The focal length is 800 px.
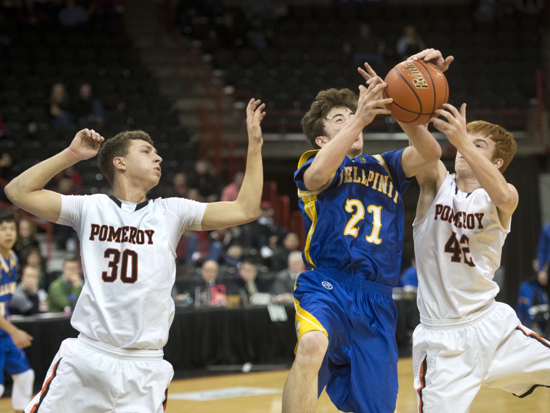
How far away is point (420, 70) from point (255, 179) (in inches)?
40.1

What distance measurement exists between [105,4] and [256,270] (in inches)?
363

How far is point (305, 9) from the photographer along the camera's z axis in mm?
19695

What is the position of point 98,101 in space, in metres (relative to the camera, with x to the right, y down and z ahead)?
(-3.36, -2.00, 15.14)

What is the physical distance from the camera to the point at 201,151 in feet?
52.5

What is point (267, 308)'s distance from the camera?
10.8 meters

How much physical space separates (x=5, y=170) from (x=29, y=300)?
3.87m

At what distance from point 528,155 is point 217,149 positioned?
22.3 feet

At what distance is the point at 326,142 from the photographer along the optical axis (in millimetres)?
4479

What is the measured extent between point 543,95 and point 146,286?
1559cm

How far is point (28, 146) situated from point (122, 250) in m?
10.2

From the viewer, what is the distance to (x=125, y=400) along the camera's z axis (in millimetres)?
3687

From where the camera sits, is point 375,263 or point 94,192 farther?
point 94,192

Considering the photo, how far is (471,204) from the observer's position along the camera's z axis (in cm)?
442

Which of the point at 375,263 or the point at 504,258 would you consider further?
the point at 504,258

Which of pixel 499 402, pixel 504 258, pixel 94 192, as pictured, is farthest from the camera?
pixel 504 258

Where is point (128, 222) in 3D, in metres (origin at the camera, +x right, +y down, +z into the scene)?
(-0.73, 0.08, 3.95)

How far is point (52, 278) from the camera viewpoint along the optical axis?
431 inches

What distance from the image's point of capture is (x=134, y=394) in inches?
146

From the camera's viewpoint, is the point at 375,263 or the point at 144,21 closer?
the point at 375,263

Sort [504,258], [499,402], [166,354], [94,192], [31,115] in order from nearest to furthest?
[499,402] < [166,354] < [94,192] < [31,115] < [504,258]

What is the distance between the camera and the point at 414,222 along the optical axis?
184 inches

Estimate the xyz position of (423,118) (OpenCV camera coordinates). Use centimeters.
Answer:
(75, -45, 404)
